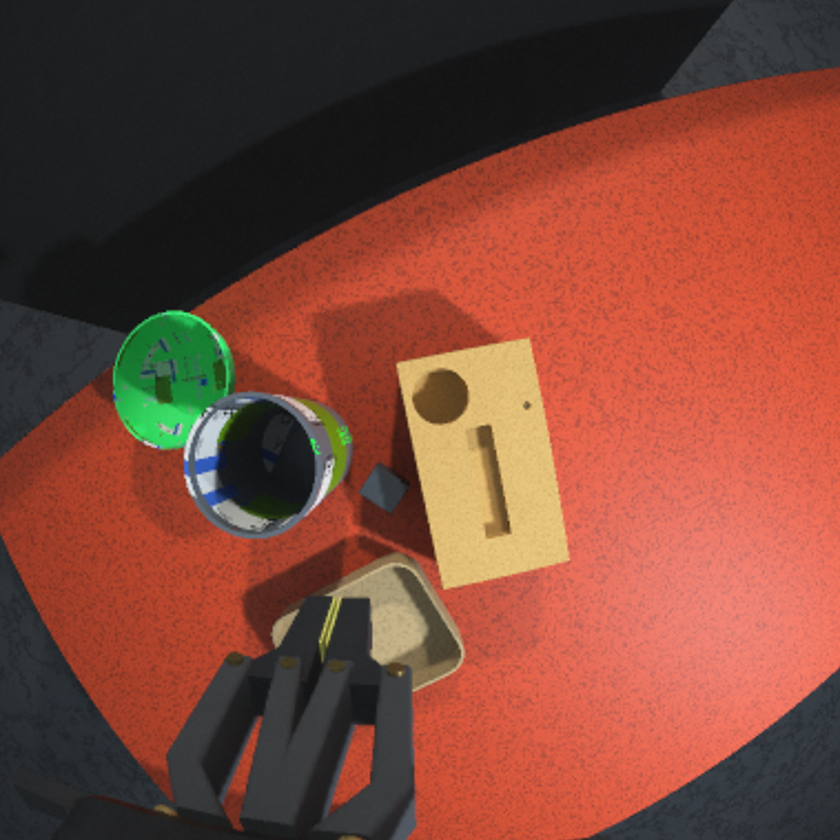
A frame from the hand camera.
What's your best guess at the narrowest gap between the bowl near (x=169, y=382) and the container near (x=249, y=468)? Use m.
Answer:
Approximately 0.021 metres.
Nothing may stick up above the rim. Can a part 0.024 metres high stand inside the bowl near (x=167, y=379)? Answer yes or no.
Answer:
Yes.
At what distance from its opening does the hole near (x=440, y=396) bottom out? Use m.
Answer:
Approximately 0.027 metres.
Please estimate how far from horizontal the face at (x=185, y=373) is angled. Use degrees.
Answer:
Approximately 0 degrees.
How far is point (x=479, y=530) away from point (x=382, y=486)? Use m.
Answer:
Approximately 0.083 metres.
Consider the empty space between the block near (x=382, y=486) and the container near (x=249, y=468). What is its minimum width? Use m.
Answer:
Approximately 0.016 metres.
